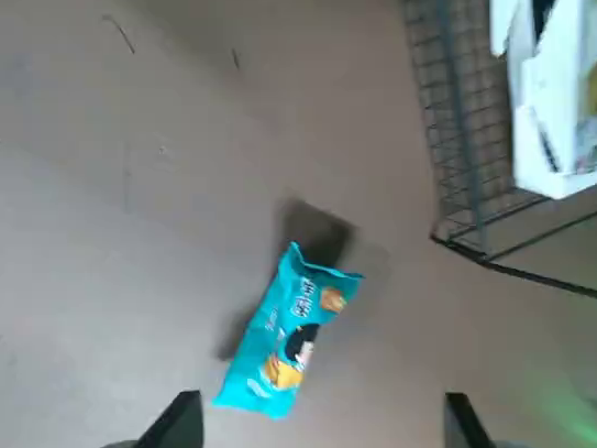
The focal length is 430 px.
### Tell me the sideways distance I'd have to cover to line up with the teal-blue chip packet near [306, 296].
Left by 0.7 in

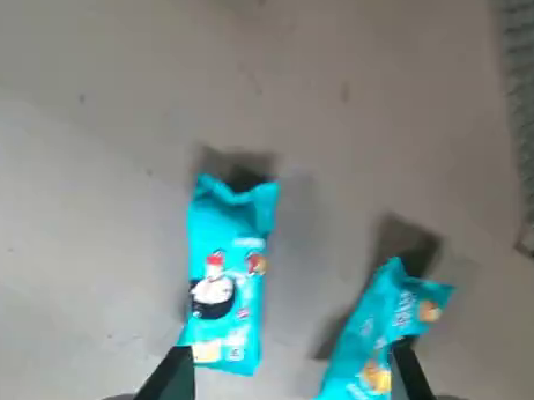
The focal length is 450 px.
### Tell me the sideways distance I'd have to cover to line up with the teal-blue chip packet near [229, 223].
Left by 1.8 in

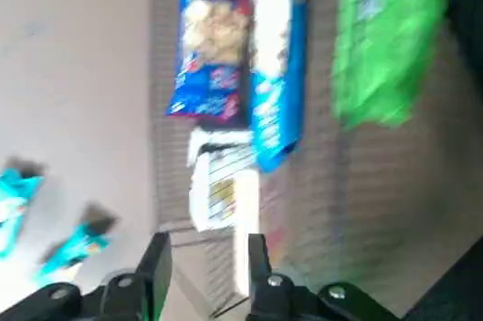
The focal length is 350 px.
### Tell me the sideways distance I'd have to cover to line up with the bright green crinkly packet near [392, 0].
Right by 4.0 in

